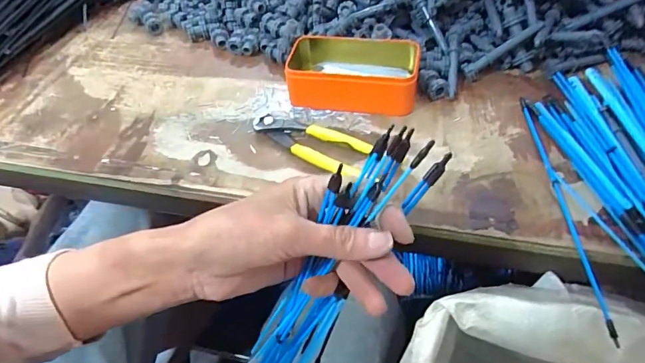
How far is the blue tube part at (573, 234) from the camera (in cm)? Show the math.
Opposite edges: (522, 97), (619, 347)
Real span ~ 23.6 cm
Span in the image = sqrt((619 - 522)**2 + (347 - 97)**2) = 268 px
Focal length ~ 430 px
Depth = focal length * real span / span in the image = 430 * 23.6 / 268 = 37.9 cm
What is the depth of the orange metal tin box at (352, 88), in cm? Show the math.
Opposite edges: (284, 66), (418, 78)
Real span ~ 15.3 cm
Span in the image = sqrt((418 - 284)**2 + (78 - 66)**2) = 135 px
Depth = focal length * real span / span in the image = 430 * 15.3 / 135 = 48.7 cm
